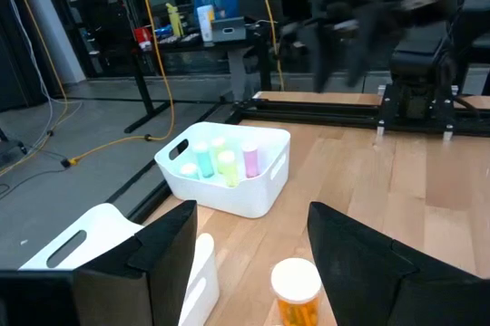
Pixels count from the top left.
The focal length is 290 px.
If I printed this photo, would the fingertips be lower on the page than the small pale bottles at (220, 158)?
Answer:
Yes.
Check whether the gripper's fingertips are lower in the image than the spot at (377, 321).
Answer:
No.
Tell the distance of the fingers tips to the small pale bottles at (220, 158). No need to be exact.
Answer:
37 centimetres in a straight line.
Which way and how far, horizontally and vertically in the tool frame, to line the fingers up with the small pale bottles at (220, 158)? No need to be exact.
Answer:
The gripper should go 2 centimetres left and 10 centimetres down.
